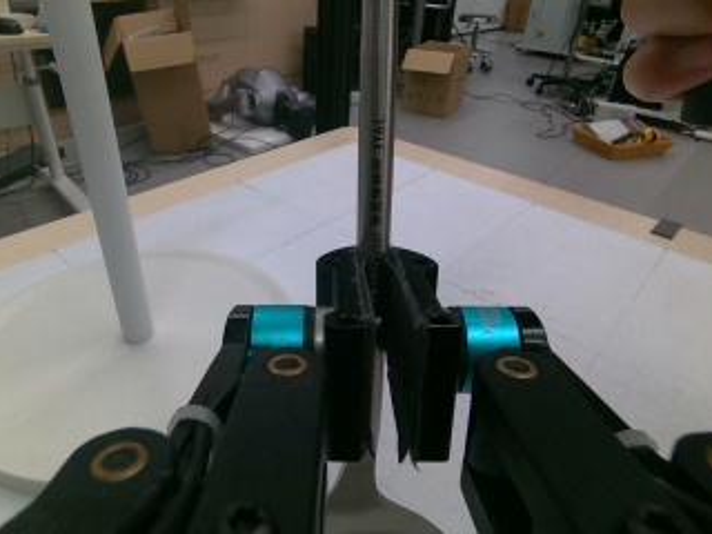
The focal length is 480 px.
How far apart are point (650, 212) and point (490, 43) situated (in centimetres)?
313.5

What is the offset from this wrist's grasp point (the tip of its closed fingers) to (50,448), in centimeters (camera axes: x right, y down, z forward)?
(-15.6, 8.4, 11.7)

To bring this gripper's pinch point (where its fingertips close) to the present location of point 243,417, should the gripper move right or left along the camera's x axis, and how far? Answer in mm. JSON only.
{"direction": "left", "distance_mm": 16}

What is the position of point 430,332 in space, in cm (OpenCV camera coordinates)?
(1.2, 1.1, 7.9)

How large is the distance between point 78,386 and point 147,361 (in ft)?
0.129

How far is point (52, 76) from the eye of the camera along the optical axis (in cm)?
205.7

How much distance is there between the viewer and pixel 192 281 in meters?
0.354

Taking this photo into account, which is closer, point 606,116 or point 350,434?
point 350,434

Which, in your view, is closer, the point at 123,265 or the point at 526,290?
the point at 123,265

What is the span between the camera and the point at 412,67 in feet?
9.372

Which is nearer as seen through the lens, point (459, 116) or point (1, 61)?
point (1, 61)

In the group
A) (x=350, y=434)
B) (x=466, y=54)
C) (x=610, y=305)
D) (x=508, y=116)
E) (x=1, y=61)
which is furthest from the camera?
(x=508, y=116)

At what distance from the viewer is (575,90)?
347.1 centimetres

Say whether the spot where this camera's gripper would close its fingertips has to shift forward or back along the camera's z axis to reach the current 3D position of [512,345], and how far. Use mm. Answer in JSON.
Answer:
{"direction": "back", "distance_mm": 31}

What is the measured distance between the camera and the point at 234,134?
2448 millimetres

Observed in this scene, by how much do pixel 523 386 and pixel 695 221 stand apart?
7.956 feet

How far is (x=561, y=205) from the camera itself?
0.561 metres

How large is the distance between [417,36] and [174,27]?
187.1cm

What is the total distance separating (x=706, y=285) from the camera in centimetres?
41.8

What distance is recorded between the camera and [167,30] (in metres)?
2.243

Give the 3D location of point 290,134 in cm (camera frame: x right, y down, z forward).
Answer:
(-33.9, -67.9, 246.2)

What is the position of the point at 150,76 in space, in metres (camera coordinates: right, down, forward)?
(-0.883, -0.816, 2.011)

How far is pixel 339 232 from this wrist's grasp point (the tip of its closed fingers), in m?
0.341

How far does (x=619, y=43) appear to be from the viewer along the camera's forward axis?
12.451ft

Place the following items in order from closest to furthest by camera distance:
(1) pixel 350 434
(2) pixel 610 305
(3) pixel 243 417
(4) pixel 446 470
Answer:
(3) pixel 243 417 → (1) pixel 350 434 → (4) pixel 446 470 → (2) pixel 610 305

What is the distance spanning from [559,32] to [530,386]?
4.684m

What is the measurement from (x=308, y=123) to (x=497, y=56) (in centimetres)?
289.9
